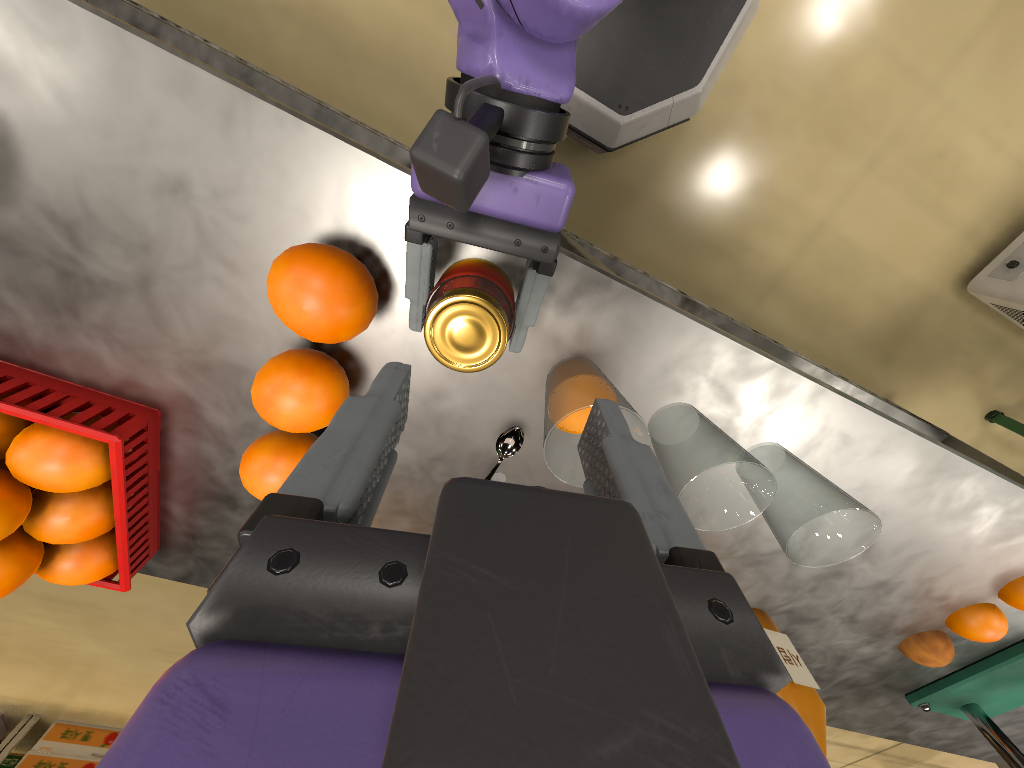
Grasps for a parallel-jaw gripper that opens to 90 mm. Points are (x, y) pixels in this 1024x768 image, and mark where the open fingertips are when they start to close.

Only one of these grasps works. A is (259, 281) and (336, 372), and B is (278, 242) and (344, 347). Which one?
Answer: B

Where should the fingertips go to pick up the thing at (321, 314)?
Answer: [[284, 239], [364, 339]]

